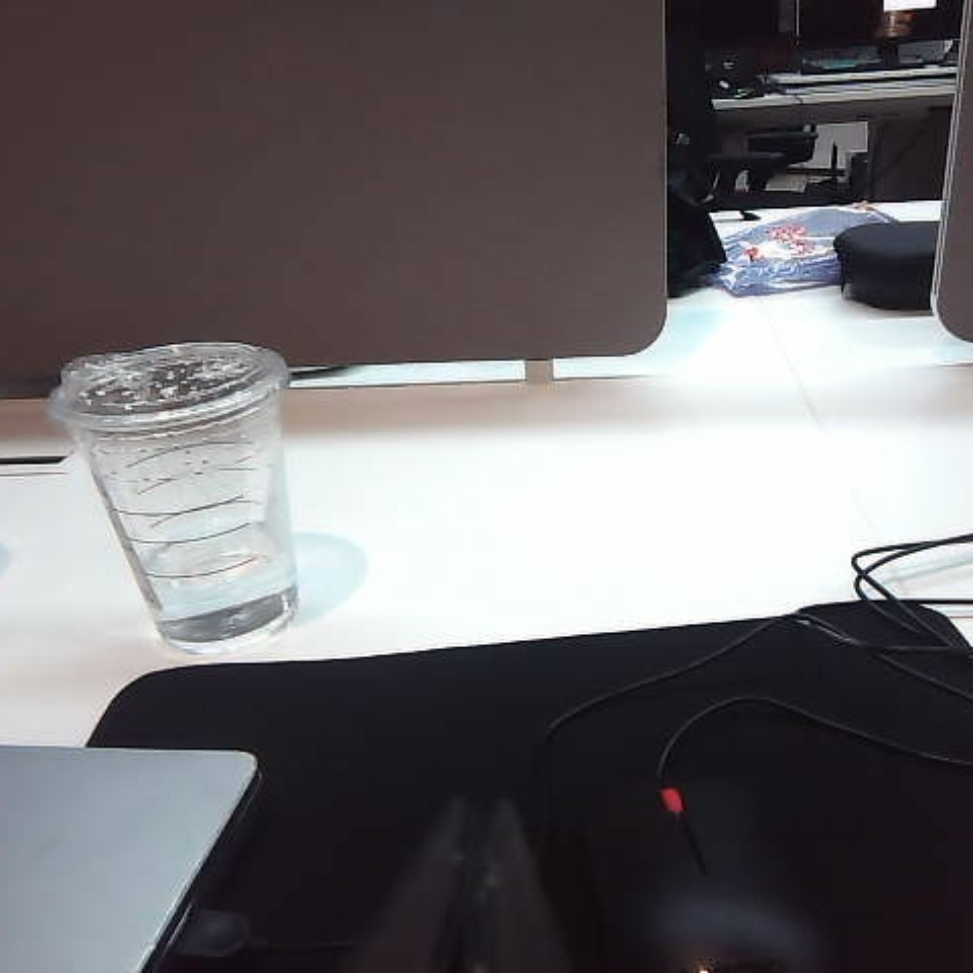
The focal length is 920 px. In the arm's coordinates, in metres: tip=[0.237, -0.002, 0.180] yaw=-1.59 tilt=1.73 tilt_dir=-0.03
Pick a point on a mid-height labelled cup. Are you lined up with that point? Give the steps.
Mid-height labelled cup: pixel (185, 497)
Spot straight below the gripper: below the image
Offset right in the image ≈ -0.158 m
Offset up in the image ≈ 0.274 m
Image right, in the arm's axes = (cos(yaw), sin(yaw)) = (cos(-1.59), sin(-1.59)) = (-0.019, -1.000)
Image up, in the arm's axes = (-sin(yaw), cos(yaw)) = (1.000, -0.019)
Move = offset right × image right + offset up × image up = -0.158 × (-0.019, -1.000) + 0.274 × (1.000, -0.019) = (0.277, 0.153) m
Goal = tip + move = (0.237, -0.002) + (0.277, 0.153) = (0.514, 0.151) m
Distance to move = √(0.277² + 0.153²) = 0.316 m
Lined up (within 0.02 m)? 0.316 ≥ 0.02, so no
